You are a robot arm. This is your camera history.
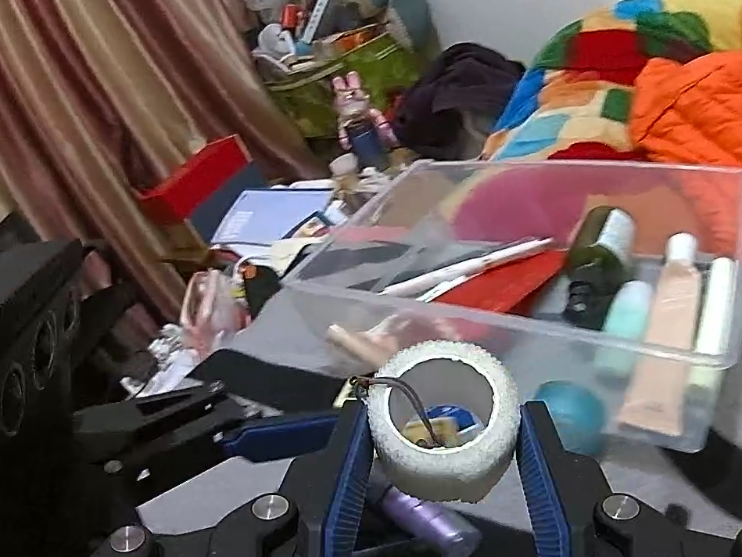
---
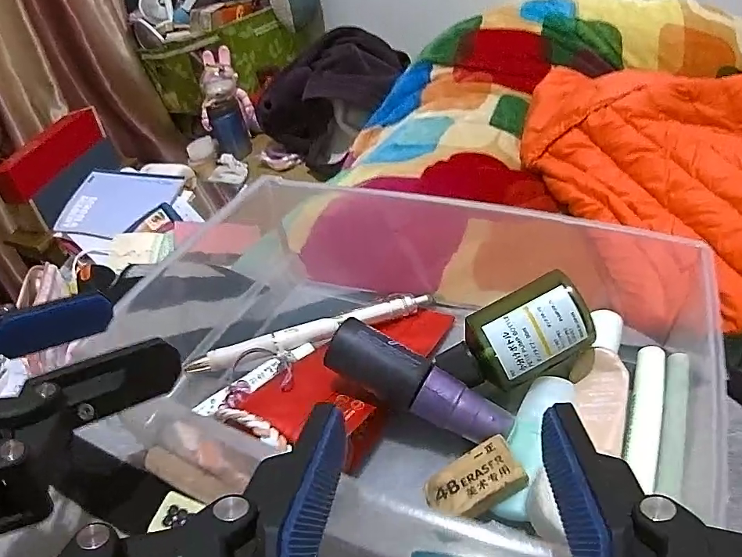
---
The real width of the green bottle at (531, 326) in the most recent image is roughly six centimetres.
